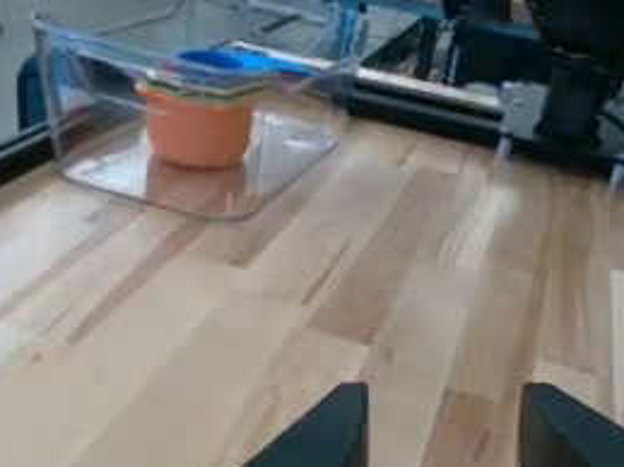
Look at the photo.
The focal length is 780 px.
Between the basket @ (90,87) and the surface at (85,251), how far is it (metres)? around 0.123m
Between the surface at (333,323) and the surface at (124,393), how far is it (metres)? around 0.124m
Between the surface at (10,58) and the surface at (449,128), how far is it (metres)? around 3.267m
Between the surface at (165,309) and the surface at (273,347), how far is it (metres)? around 0.066m
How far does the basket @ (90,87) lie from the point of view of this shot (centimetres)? around 53.8cm
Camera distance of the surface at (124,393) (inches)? around 14.4in
